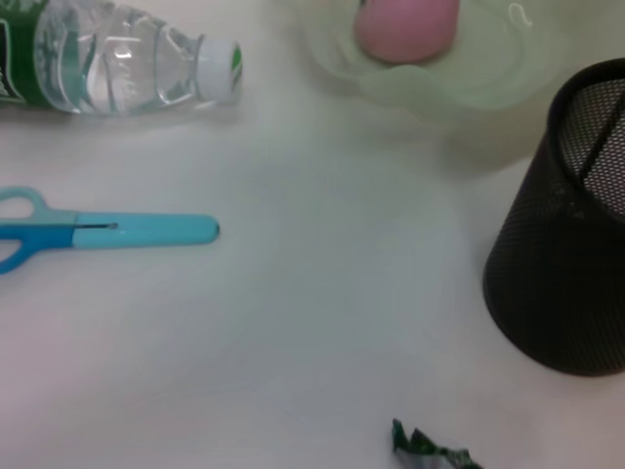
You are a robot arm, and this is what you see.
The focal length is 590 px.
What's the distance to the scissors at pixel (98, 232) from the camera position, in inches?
Looks like 11.5 inches.
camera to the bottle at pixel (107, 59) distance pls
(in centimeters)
30.9 centimeters from the camera.
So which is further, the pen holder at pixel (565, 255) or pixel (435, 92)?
Probably pixel (435, 92).
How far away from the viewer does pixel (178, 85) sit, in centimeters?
The depth is 32.6 centimeters.
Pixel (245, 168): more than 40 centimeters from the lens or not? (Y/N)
N
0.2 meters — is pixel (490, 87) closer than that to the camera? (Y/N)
N
